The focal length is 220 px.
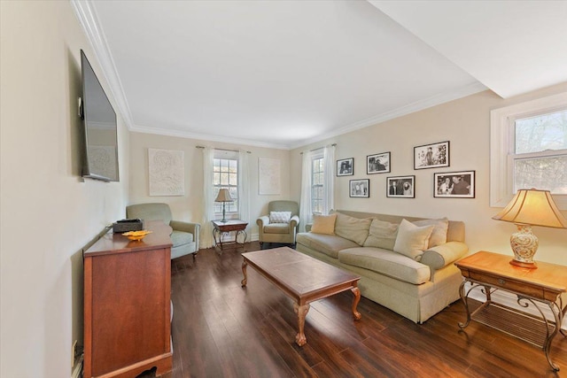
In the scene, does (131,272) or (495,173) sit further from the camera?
(495,173)

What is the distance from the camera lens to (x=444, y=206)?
2838 millimetres

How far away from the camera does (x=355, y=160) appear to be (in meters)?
4.03

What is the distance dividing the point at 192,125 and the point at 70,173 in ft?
10.0

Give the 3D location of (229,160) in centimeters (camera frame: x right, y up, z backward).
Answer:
(-125, 66, -517)

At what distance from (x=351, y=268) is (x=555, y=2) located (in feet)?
8.68

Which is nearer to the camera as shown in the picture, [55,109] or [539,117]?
[55,109]

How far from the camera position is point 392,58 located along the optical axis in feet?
6.65

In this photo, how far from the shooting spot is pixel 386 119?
3.50 meters

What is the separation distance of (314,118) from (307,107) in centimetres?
49

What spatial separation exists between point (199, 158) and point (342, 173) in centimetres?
299

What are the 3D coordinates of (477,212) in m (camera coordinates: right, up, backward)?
(2.23, -0.28, -2.55)

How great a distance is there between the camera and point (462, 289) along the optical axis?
2035mm

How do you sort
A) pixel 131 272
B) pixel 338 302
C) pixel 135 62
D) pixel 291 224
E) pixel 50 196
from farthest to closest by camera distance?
1. pixel 291 224
2. pixel 338 302
3. pixel 135 62
4. pixel 131 272
5. pixel 50 196

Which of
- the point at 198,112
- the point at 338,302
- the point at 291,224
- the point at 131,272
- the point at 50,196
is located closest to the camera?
the point at 50,196

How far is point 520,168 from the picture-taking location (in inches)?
90.4

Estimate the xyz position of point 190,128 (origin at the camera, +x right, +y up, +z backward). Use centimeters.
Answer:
(-180, 117, -432)

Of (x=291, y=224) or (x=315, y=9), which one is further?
(x=291, y=224)

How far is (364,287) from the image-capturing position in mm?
2582

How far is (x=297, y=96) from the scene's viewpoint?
287 cm

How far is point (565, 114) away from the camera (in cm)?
209

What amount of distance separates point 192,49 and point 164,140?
2.95 meters

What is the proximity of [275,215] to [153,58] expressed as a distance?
361cm
